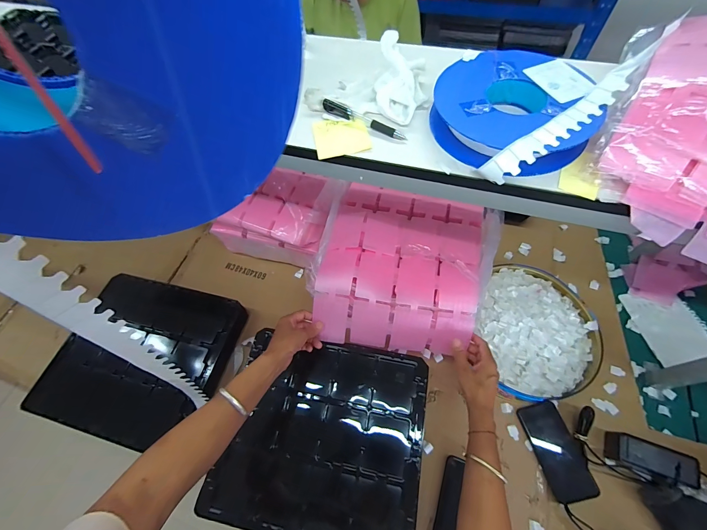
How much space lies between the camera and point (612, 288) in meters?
0.794

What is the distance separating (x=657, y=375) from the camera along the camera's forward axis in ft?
2.215

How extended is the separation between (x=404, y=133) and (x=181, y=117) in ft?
1.225

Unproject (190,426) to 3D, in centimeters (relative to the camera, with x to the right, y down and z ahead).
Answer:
(-21.6, 21.4, 41.4)

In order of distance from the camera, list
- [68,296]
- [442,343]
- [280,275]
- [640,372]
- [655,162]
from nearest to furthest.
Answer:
[68,296], [655,162], [442,343], [640,372], [280,275]

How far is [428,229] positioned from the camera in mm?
684

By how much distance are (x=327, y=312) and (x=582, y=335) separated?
56.1 centimetres

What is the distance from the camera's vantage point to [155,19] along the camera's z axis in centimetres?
9.1

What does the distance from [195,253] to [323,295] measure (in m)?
0.512

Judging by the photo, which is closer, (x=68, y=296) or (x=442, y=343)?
(x=68, y=296)

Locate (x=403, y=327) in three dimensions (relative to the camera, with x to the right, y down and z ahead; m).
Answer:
(0.098, 0.122, 0.613)

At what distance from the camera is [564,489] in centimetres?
58.2

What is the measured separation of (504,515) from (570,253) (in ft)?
2.233

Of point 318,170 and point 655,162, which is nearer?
point 655,162

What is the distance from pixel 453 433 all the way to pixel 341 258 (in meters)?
0.433

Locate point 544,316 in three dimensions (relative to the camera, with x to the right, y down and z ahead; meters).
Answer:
(0.425, 0.115, 0.695)

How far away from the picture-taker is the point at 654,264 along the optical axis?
0.778 m

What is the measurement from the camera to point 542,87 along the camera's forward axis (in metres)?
0.411

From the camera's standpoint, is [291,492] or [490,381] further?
[291,492]

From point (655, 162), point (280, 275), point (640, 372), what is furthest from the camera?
point (280, 275)

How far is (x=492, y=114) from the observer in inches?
15.26

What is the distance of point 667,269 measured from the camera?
0.768 meters

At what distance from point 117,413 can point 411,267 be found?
2.270ft
